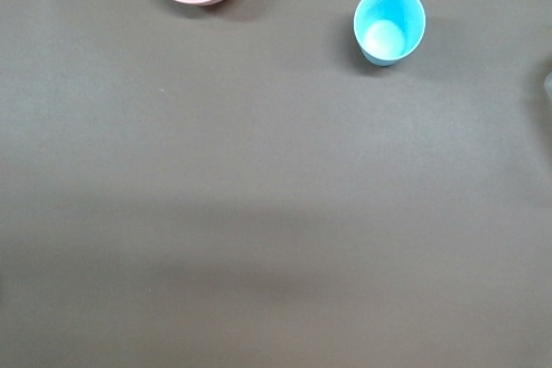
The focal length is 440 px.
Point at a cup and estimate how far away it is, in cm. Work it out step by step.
Position in the image: (389, 17)
Edge pixels: (357, 39), (422, 6)
Size in the image = √((422 - 357)² + (39 - 6)²) = 73 px
Real size ≈ 8.2 cm
Depth = focal length × real size / size in the image = 440 × 8.2 / 73 = 49.4 cm
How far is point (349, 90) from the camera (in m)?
0.55
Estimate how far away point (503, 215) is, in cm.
56.6
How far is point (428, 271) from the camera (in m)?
0.59
